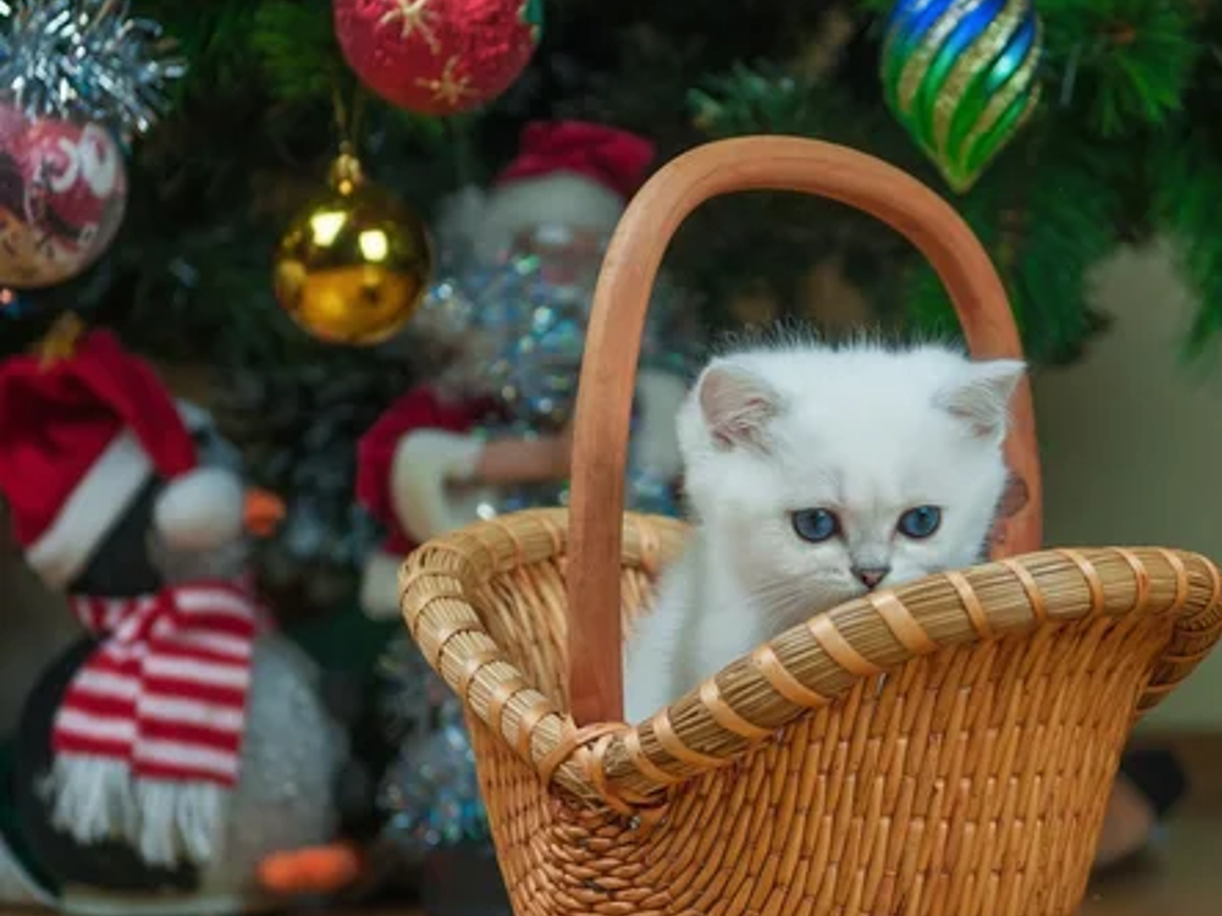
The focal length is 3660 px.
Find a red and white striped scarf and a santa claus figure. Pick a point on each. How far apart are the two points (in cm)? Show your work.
Red and white striped scarf: pixel (155, 721), depth ~ 119.2 cm
Santa claus figure: pixel (473, 420), depth ~ 122.6 cm
Difference in the image plane ~ 14.0 cm
Depth difference = 122.6 - 119.2 = 3.4 cm
Straight-line distance = sqrt(difference in the image plane**2 + depth difference**2) = sqrt(14.0**2 + 3.4**2) = 14.4 cm
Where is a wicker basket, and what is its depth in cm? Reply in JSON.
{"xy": [817, 735], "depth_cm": 92.5}
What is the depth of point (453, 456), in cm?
120.1
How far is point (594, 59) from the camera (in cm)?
126.9
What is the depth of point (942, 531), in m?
0.979
